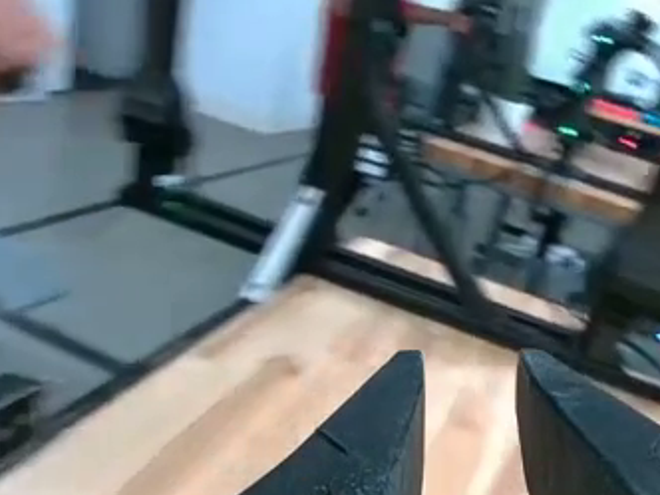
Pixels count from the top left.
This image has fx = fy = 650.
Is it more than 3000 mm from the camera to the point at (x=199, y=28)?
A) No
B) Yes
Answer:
B
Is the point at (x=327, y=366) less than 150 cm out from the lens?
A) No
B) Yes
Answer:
B
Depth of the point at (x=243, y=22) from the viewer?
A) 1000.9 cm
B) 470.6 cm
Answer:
B
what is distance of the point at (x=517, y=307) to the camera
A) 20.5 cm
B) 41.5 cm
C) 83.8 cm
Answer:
C
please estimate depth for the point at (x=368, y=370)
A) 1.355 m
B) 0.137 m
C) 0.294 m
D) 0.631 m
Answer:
D
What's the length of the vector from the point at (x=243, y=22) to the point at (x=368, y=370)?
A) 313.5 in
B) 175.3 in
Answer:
B
